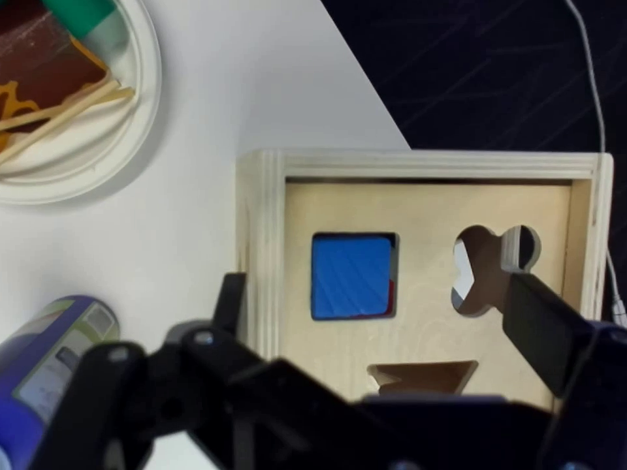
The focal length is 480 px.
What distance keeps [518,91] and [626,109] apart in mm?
304

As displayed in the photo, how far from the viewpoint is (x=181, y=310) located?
11.74 inches

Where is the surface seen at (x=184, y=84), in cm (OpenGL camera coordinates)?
(-7.8, 9.0, -28.4)

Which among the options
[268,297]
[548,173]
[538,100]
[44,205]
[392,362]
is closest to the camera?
[268,297]

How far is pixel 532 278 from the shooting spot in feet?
0.501

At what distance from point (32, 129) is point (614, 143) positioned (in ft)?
4.464

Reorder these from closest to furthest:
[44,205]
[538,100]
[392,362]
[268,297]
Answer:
1. [268,297]
2. [392,362]
3. [44,205]
4. [538,100]

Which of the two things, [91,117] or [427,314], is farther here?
[91,117]

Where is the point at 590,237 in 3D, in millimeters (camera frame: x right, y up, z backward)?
(112, -1, -201)

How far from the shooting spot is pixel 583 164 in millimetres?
188

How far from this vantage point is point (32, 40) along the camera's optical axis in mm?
250

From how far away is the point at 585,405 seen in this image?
8.8cm

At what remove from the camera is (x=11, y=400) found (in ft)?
0.515

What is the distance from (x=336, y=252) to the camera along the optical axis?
0.188 m

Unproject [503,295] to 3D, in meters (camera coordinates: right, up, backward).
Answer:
(0.082, -0.026, -0.213)

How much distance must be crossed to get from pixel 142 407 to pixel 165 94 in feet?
0.723

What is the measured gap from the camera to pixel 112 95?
0.261 meters

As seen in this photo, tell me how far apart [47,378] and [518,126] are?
3.973 ft

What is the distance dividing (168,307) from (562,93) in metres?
1.205

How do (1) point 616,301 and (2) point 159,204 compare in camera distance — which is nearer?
(2) point 159,204

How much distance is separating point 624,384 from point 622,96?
4.587 feet

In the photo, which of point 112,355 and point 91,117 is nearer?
point 112,355

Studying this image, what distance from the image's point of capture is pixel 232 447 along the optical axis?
0.100 m
